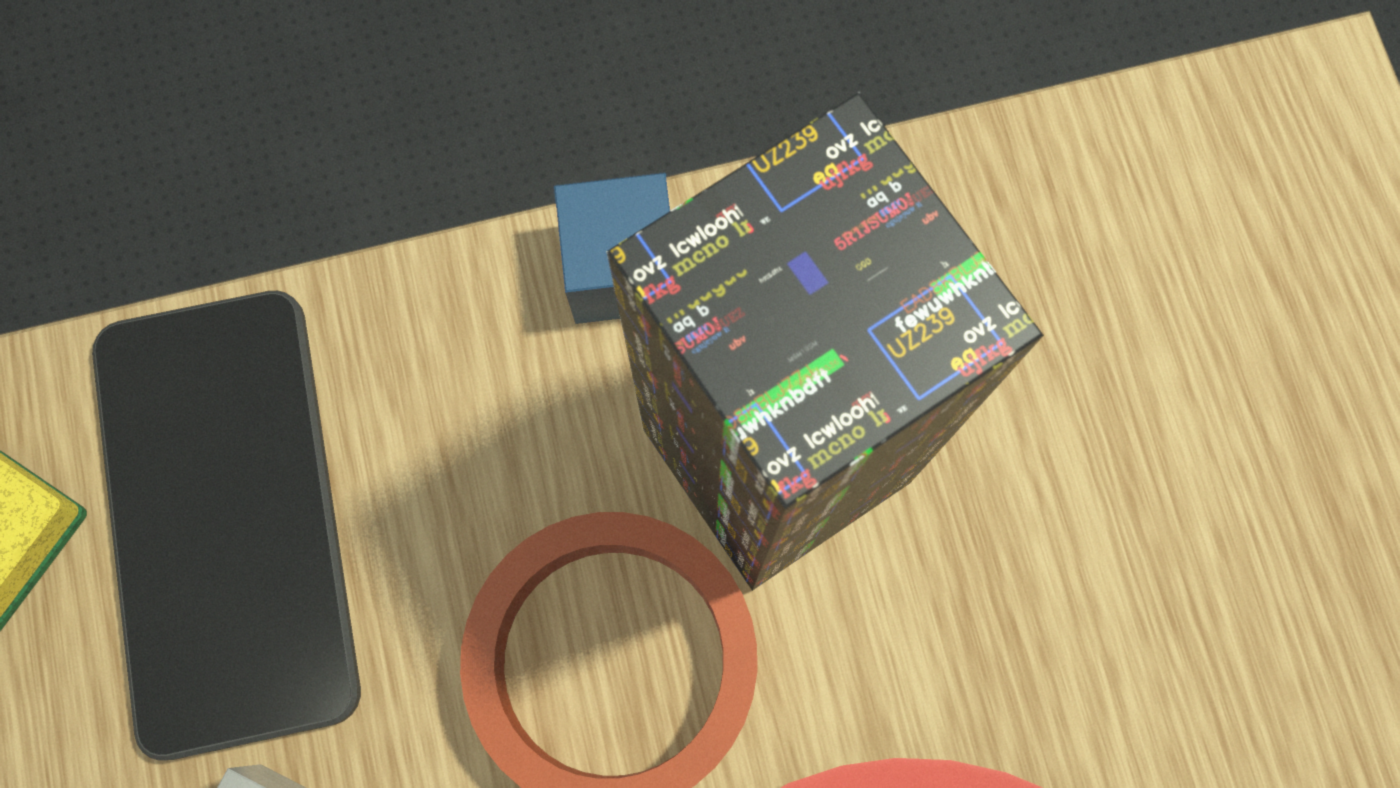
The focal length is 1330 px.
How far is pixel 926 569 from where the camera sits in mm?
470

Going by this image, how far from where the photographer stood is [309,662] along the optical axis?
0.46 m

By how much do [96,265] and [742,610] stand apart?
3.267 ft

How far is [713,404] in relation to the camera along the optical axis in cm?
28.6

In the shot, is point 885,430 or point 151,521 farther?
point 151,521

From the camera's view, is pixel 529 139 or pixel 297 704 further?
pixel 529 139

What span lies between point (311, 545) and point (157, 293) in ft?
2.82

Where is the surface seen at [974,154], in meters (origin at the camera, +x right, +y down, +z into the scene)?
(0.105, -0.091, 0.507)

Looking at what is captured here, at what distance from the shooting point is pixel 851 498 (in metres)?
0.37

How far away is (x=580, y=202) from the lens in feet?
1.51

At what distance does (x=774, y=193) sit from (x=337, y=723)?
0.26 m

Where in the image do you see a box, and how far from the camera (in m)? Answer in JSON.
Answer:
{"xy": [810, 336], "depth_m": 0.289}

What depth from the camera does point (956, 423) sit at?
359 mm

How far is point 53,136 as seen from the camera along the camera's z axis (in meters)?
1.26

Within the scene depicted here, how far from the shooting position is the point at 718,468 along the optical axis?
34.4cm

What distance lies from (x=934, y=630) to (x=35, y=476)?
12.70 inches

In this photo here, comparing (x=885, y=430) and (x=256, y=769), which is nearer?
(x=885, y=430)

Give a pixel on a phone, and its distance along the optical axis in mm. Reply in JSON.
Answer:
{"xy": [223, 527], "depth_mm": 466}

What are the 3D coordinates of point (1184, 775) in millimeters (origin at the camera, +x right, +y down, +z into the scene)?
(165, 130, 453)
